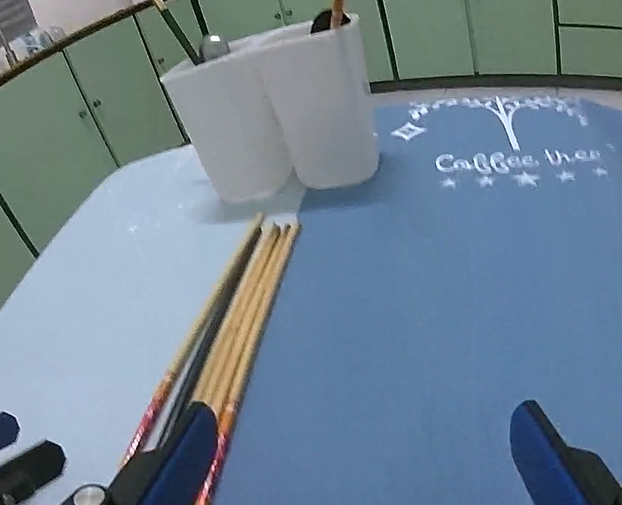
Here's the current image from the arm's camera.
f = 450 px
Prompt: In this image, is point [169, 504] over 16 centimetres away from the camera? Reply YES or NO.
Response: NO

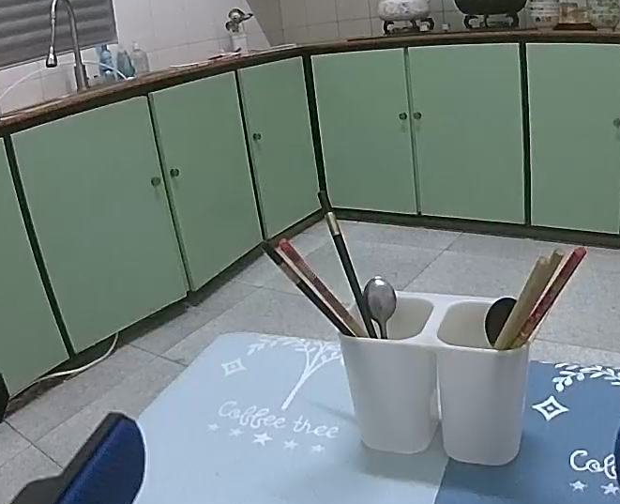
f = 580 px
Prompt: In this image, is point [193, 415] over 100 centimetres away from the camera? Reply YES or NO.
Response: NO

